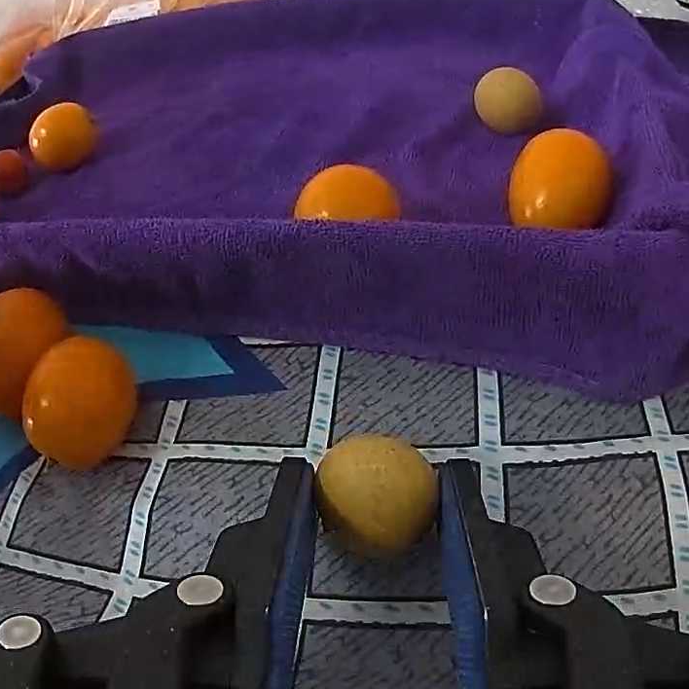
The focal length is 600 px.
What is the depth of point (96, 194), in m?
0.23
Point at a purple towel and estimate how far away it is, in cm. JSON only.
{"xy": [220, 107], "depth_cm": 27.3}
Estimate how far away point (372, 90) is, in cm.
25.9
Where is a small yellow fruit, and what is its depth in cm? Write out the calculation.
Location: (377, 489)
Edge pixels: (377, 435), (377, 556)
Span in the image = 556 − 435 = 121 px
Real span ≈ 2.4 cm
Depth = focal length × real span / span in the image = 600 × 2.4 / 121 = 11.9 cm
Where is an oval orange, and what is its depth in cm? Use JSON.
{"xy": [561, 177], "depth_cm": 16.3}
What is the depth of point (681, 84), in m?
0.20
